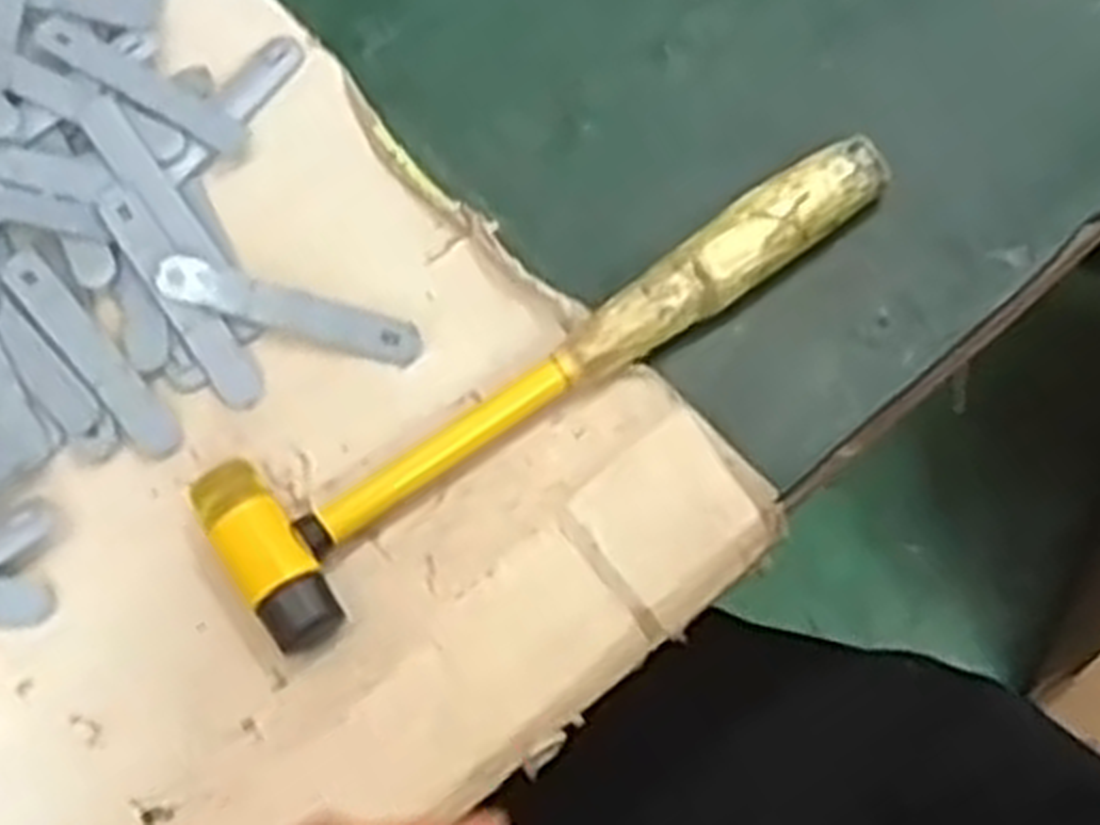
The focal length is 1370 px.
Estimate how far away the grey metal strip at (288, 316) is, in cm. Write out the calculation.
Edges: (157, 271), (421, 350)
Real size ≈ 9.6 cm
Apparent size = √((421 − 157)² + (350 − 271)²) = 276 px
Depth = focal length × real size / apparent size = 1370 × 9.6 / 276 = 47.7 cm
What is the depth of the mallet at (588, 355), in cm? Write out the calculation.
Edges: (208, 541), (885, 183)
Real size ≈ 26.2 cm
Apparent size = √((885 − 208)² + (541 − 183)²) = 766 px
Depth = focal length × real size / apparent size = 1370 × 26.2 / 766 = 46.9 cm
